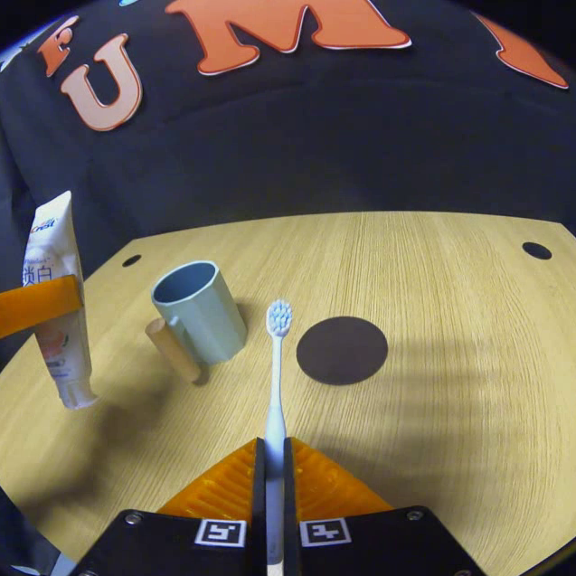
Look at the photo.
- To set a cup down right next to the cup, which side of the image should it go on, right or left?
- Left.
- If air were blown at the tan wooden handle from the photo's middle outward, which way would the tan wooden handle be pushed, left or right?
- Left.
